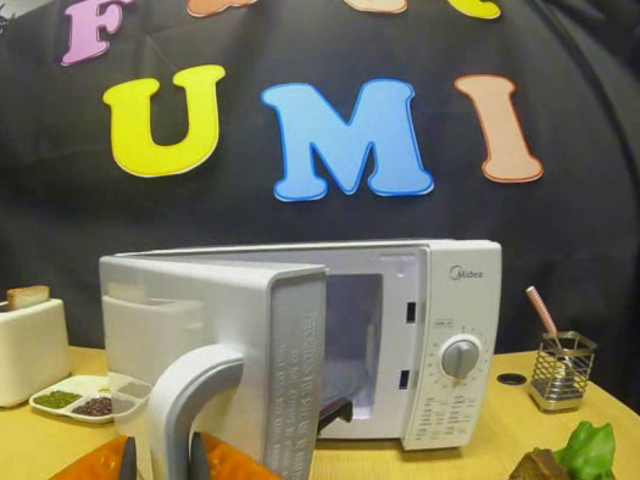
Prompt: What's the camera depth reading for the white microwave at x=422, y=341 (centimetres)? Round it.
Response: Approximately 36 centimeters.

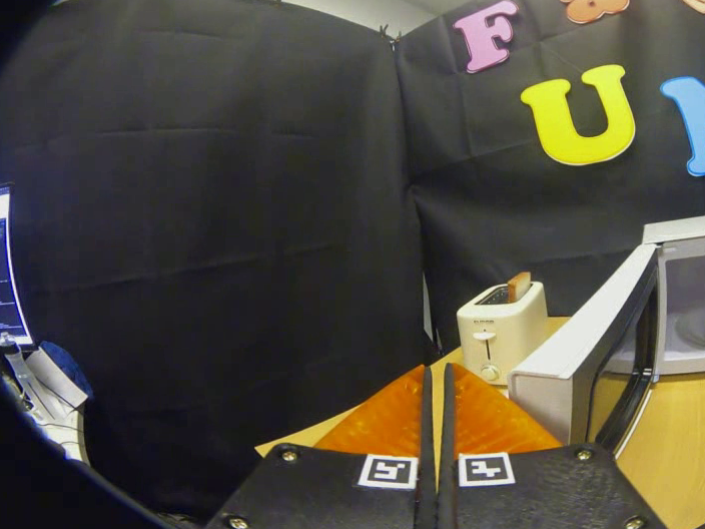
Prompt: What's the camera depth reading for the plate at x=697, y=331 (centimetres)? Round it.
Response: Approximately 29 centimeters.

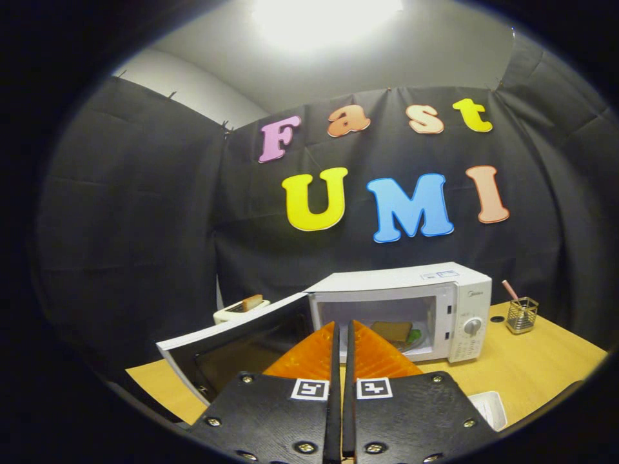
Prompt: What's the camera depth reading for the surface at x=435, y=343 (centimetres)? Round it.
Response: Approximately 33 centimeters.

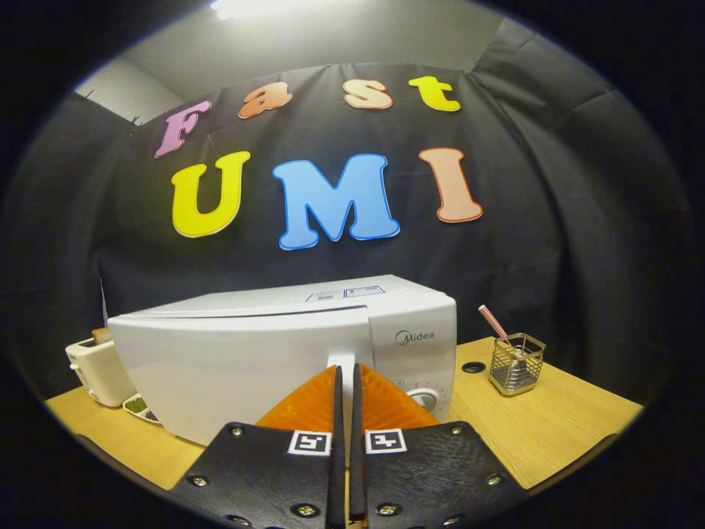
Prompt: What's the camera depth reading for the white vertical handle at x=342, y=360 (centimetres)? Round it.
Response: Approximately 17 centimeters.

